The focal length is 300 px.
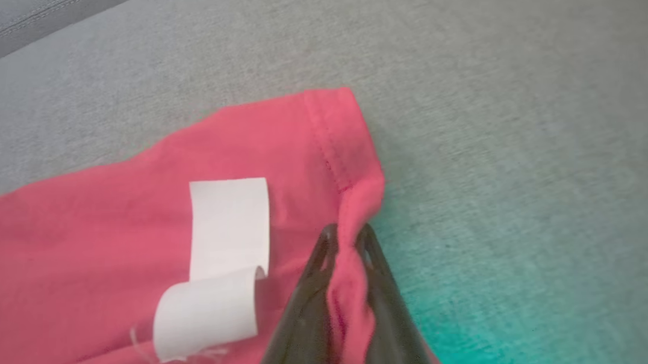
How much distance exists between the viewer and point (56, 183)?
123mm

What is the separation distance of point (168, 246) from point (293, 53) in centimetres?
10.9

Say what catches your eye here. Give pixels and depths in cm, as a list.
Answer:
- label [222, 256]: 9.7 cm

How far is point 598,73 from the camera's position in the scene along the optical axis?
124 millimetres

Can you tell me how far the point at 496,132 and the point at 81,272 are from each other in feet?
0.532

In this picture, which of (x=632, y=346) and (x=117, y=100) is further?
(x=117, y=100)

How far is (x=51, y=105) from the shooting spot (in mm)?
169

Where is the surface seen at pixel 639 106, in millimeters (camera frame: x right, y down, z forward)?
(129, -32, 112)

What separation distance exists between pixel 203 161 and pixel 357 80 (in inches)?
3.04

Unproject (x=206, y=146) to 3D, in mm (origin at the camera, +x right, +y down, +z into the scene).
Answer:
(-45, -14, 120)

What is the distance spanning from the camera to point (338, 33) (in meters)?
0.162

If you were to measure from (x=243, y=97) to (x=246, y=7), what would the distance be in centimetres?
7.8

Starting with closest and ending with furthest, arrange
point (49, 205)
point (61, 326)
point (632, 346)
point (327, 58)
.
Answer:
point (632, 346)
point (61, 326)
point (49, 205)
point (327, 58)

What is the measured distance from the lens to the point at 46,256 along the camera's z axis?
110 mm

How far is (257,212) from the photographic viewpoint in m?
0.102

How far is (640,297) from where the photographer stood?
81mm

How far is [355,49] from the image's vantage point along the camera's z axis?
0.154 meters

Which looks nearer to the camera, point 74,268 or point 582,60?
point 74,268
